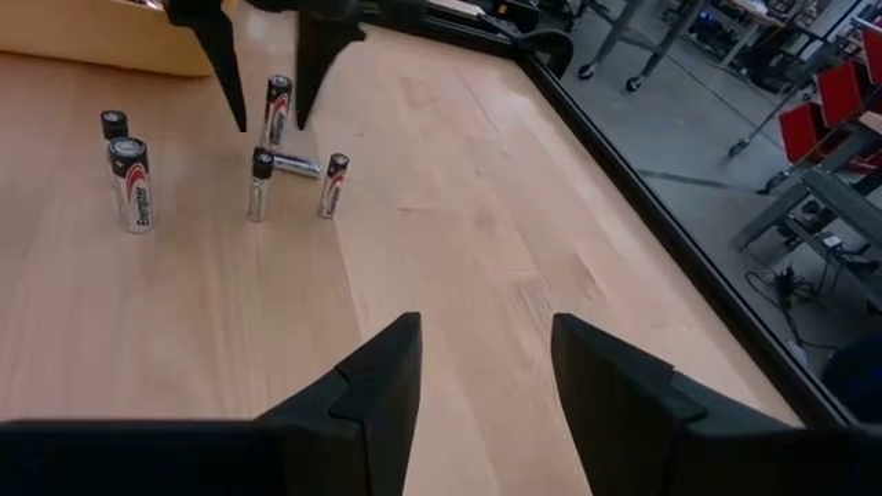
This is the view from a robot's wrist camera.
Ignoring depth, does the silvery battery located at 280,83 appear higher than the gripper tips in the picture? Yes.
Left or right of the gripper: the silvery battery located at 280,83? Left.
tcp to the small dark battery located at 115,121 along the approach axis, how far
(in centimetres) 10.5 centimeters.
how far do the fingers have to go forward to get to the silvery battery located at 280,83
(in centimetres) 17.7 centimeters.
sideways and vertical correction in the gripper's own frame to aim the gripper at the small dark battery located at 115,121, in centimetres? Left by 15.6 centimeters, up by 4.0 centimeters.
